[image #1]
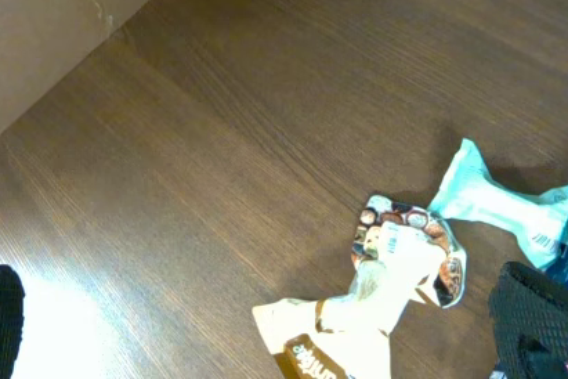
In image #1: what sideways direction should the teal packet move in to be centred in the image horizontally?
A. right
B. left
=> B.
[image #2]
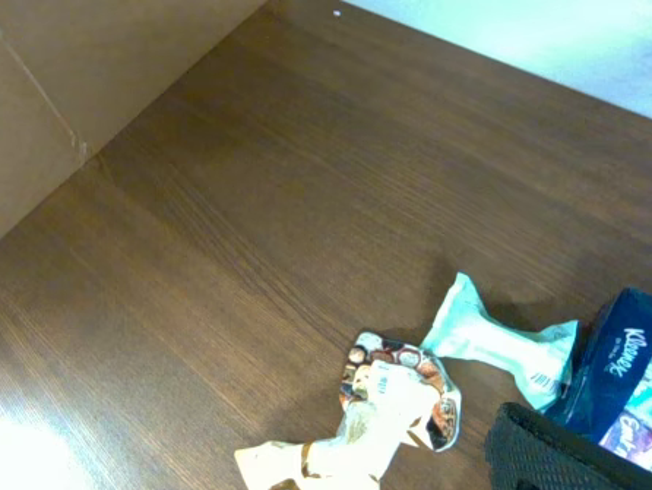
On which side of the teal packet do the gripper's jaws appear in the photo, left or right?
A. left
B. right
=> A.
